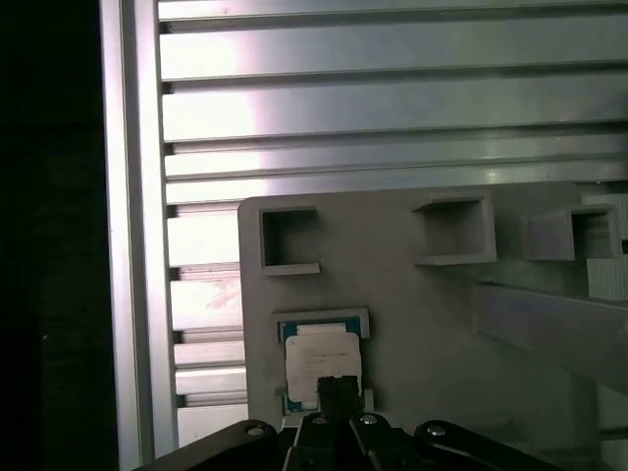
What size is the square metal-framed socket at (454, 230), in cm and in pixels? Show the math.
True size ≈ 3.8 cm
Opposite edges: (452, 192), (456, 264)
Size in the image = √((456 - 452)² + (264 - 192)²) = 72 px
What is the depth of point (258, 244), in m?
0.202
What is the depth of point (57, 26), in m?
1.065
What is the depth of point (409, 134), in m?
0.252
